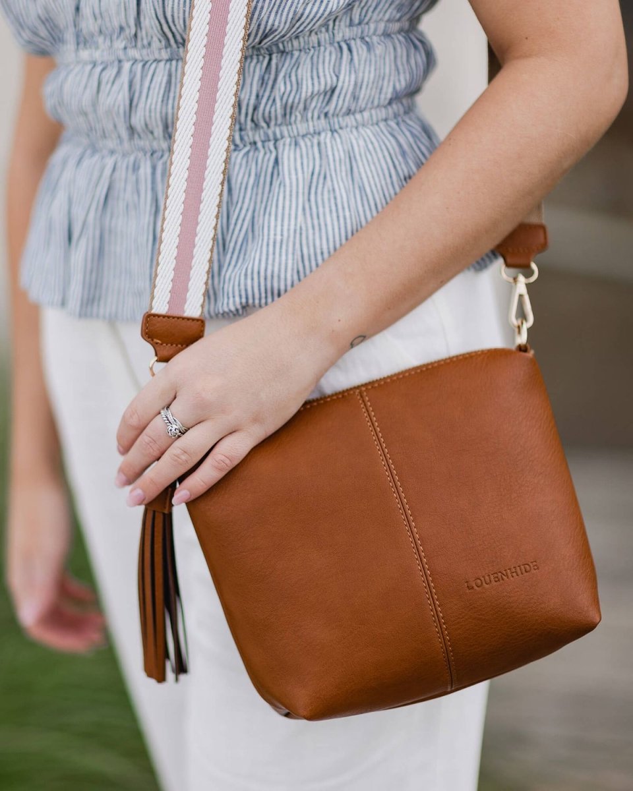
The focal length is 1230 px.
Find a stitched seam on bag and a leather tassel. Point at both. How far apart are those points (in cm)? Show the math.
Stitched seam on bag: pixel (408, 532), depth ≈ 76.5 cm
Leather tassel: pixel (159, 590), depth ≈ 82.7 cm
Offset in the image plane ≈ 17.0 cm
Depth offset = 82.7 - 76.5 = 6.2 cm
Total distance = √(offset in the image plane² + depth offset²) = √(17.0² + 6.2²) = 18.1 cm
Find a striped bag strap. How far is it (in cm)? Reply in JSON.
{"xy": [211, 171], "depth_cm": 75.8}
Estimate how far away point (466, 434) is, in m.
0.78
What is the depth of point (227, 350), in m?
0.74
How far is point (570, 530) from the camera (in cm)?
79.1
